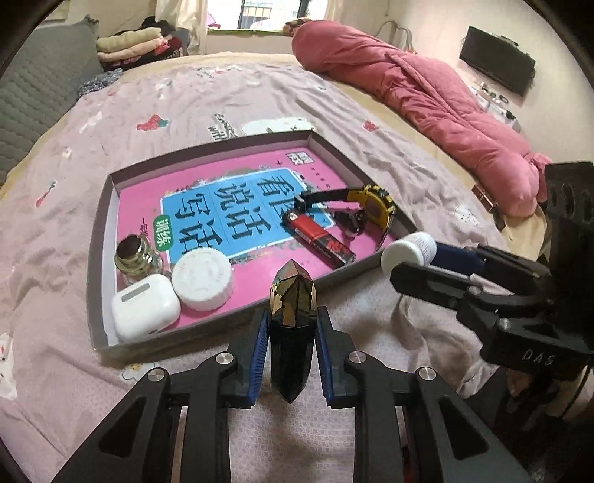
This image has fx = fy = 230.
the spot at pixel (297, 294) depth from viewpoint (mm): 106
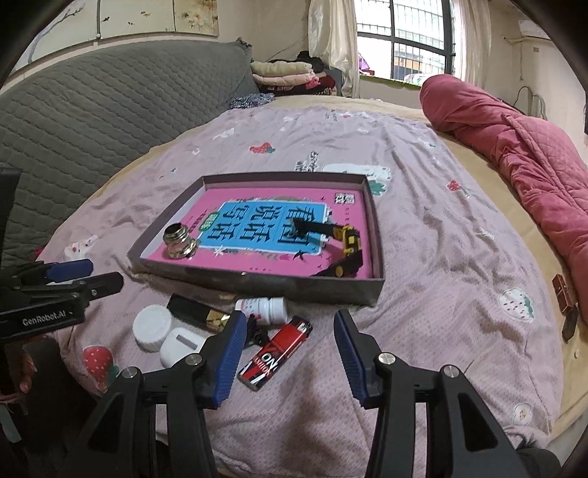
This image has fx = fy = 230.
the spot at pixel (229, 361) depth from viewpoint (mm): 83
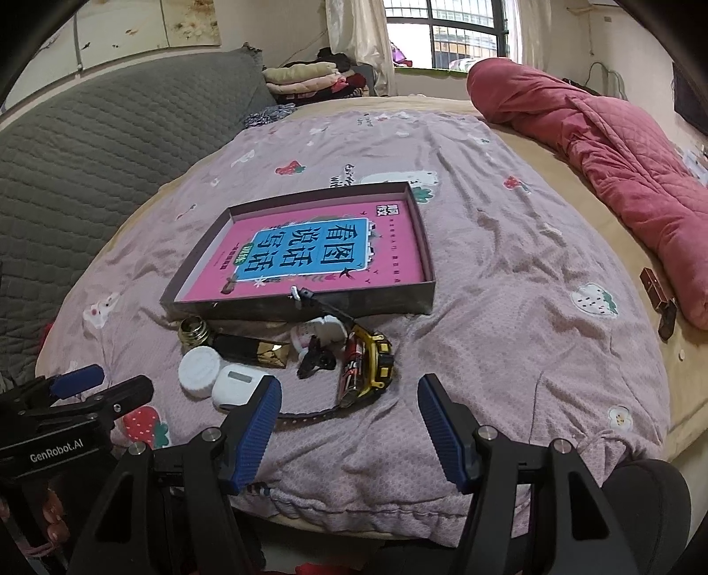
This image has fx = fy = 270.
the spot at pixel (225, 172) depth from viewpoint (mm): 626
